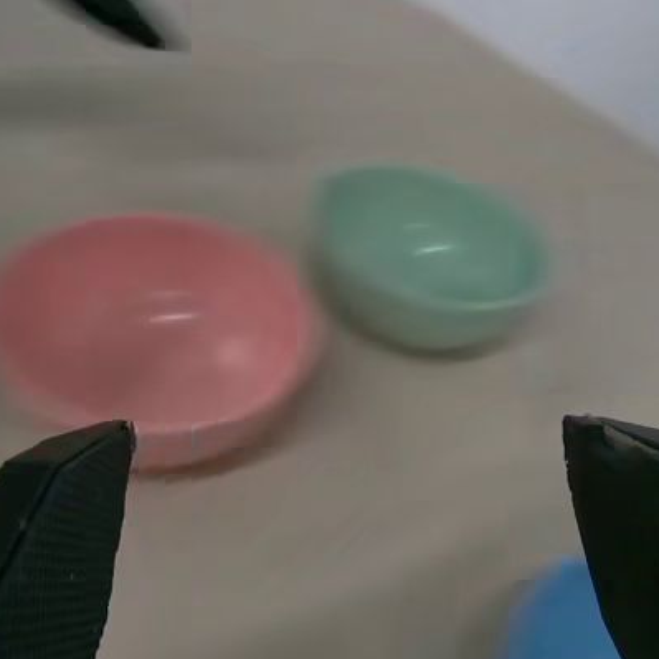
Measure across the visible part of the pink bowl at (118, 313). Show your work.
True span ≈ 12.5 cm
Opposite edges: (13, 257), (282, 401)
Apparent span = √((282 − 13)² + (401 − 257)²) = 305 px
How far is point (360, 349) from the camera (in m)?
0.339
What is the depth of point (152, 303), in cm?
32.0
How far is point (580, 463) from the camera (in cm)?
9.6
